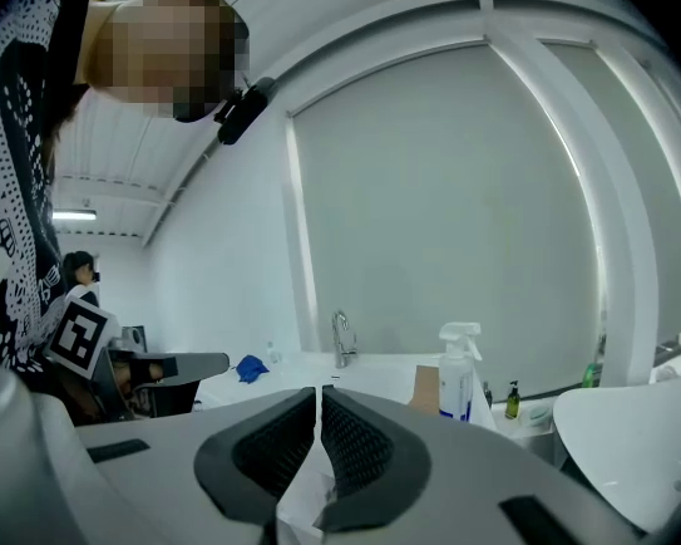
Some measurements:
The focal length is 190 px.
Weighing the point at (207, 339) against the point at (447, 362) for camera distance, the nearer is the point at (447, 362).
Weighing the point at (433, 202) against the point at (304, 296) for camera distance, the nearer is the point at (433, 202).
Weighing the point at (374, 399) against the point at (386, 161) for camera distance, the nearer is the point at (374, 399).
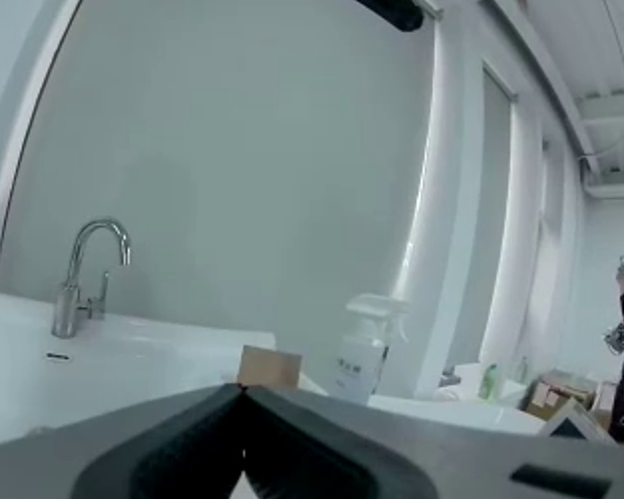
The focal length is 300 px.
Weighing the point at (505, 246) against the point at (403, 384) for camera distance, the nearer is the point at (403, 384).
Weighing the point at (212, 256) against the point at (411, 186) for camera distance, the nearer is the point at (212, 256).
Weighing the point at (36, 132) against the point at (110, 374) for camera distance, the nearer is the point at (110, 374).
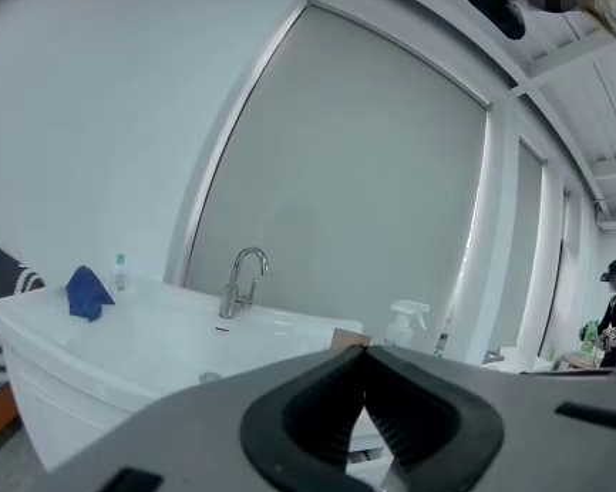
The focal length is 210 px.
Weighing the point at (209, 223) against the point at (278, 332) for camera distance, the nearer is the point at (278, 332).
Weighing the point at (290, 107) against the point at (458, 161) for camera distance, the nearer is the point at (290, 107).
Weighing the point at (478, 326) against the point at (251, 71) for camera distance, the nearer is the point at (251, 71).
